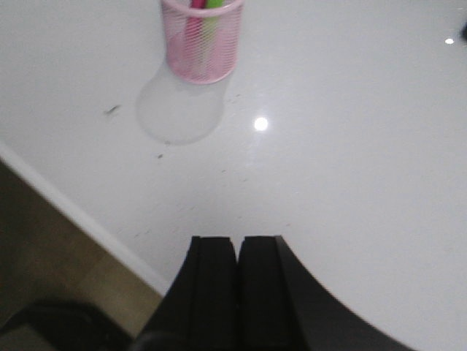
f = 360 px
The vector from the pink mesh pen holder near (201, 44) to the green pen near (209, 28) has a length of 23 millimeters.
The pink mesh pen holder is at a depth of 344 millimeters.
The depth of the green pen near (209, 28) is 323 millimeters.
